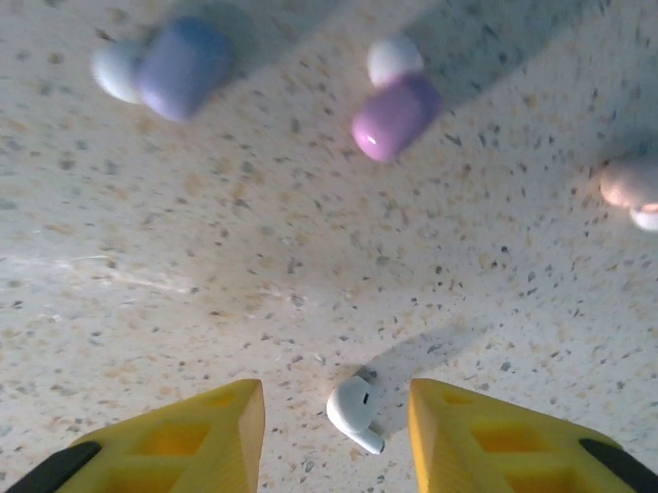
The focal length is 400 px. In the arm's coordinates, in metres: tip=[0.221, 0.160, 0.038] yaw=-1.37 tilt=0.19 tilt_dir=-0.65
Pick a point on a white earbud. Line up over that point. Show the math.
White earbud: at (351, 406)
Going straight down, the gripper lands at: (320, 332)
Error right in the picture ≈ 0.009 m
Error up in the picture ≈ -0.023 m
Picture right, in the arm's axes = (cos(yaw), sin(yaw)) = (cos(-1.37), sin(-1.37)) = (0.199, -0.980)
Picture up, in the arm's axes = (-sin(yaw), cos(yaw)) = (0.980, 0.199)
Move = error right · picture right + error up · picture up = 0.009 · (0.199, -0.980) + (-0.023) · (0.980, 0.199) = (-0.021, -0.013) m
New position = tip + move = (0.221, 0.160) + (-0.021, -0.013) = (0.200, 0.147) m
Length of the move = √((-0.021)² + (-0.013)²) = 0.025 m
Lined up before moving (within 0.02 m)? 0.025 ≥ 0.02, so no
